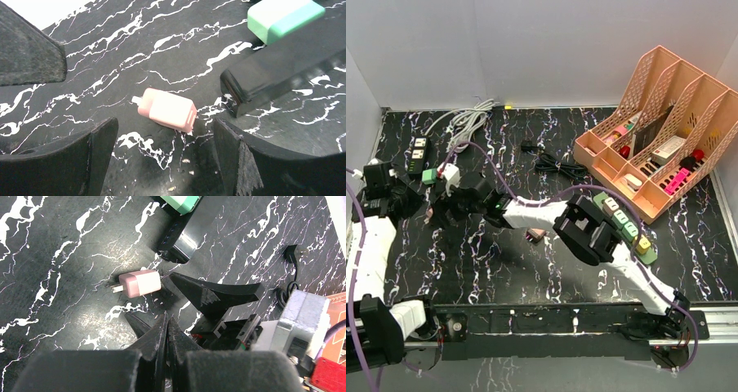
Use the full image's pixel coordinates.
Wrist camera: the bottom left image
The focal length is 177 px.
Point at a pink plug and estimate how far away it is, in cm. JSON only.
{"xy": [139, 284], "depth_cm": 21.8}
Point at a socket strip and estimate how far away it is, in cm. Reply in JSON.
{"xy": [179, 241], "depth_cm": 22.3}
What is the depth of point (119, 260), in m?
0.243
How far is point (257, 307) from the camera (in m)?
0.404
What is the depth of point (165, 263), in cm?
27.5
